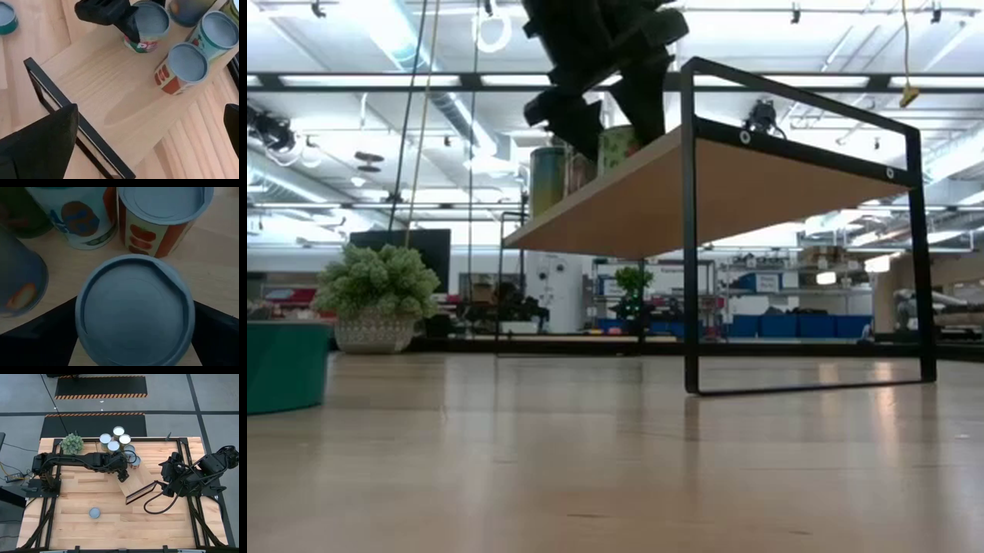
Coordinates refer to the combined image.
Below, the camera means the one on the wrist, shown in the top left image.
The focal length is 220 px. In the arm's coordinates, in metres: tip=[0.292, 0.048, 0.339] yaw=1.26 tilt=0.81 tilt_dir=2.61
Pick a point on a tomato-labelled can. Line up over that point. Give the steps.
Tomato-labelled can: at (183, 67)
Going straight down, the gripper lands at: (109, 148)
Offset right in the picture ≈ 0.097 m
Offset up in the picture ≈ 0.112 m
Picture right, in the arm's axes = (cos(yaw), sin(yaw)) = (cos(1.26), sin(1.26)) = (0.306, 0.952)
Picture up, in the arm's axes = (-sin(yaw), cos(yaw)) = (-0.952, 0.306)
Move = offset right * picture right + offset up * picture up = 0.097 * (0.306, 0.952) + 0.112 * (-0.952, 0.306) = (-0.077, 0.127) m
New position = tip + move = (0.292, 0.048) + (-0.077, 0.127) = (0.215, 0.175) m
Length of the move = sqrt((-0.077)^2 + 0.127^2) = 0.149 m
Already lined up (within 0.02 m)? 0.149 >= 0.02, so no
